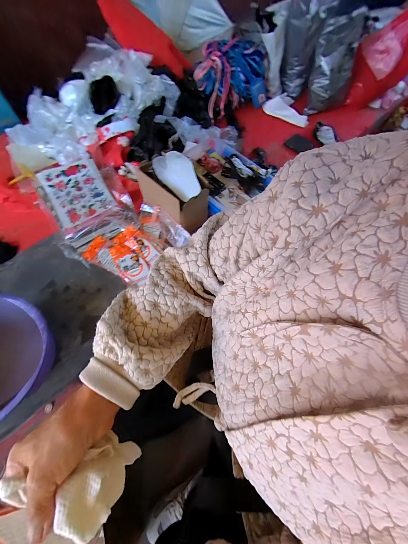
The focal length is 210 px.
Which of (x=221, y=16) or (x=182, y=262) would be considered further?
(x=221, y=16)

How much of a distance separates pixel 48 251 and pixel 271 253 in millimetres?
776

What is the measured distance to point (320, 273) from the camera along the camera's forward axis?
0.154m

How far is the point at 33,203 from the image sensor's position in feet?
2.584

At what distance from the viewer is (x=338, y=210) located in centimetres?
14.2

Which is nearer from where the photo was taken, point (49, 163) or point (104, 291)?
point (104, 291)

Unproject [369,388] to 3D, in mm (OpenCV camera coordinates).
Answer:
(104, 73, 135)

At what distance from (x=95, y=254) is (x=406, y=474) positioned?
29.71 inches

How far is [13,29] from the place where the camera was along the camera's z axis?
2.818 feet

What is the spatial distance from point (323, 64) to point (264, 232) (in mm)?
1366

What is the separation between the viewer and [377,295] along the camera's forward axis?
0.125m

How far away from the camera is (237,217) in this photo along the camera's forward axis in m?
0.243

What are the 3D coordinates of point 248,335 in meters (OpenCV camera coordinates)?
(0.041, 0.058, 0.197)

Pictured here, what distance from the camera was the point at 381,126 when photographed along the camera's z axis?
125.2 cm

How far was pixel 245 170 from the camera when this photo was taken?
752 mm

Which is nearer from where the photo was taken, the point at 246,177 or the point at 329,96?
the point at 246,177

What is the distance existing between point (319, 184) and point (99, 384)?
0.858ft

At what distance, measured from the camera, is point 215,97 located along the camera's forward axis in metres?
0.969

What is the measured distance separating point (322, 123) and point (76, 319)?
1376mm

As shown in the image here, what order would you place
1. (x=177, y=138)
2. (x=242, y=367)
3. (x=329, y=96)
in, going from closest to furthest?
(x=242, y=367), (x=177, y=138), (x=329, y=96)

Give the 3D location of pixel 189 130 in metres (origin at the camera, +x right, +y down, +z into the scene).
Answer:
(-0.060, -0.579, 0.878)

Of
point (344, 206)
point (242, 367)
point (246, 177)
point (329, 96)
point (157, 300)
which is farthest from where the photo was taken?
point (329, 96)

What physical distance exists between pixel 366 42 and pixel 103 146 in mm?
1323
